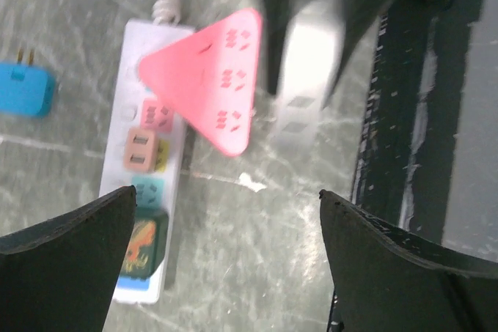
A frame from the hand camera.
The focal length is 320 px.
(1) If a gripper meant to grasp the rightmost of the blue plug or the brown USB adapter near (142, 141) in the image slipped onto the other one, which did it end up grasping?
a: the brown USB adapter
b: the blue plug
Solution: b: the blue plug
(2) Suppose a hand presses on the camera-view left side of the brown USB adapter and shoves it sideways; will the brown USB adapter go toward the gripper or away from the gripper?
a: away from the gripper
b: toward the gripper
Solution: b: toward the gripper
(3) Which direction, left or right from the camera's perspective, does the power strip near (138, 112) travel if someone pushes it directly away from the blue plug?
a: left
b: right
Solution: b: right
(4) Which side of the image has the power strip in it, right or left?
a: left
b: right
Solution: a: left
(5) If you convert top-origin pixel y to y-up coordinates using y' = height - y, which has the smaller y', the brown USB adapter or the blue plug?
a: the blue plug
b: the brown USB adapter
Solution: b: the brown USB adapter
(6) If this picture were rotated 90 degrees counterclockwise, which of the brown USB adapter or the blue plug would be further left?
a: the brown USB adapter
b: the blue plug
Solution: b: the blue plug
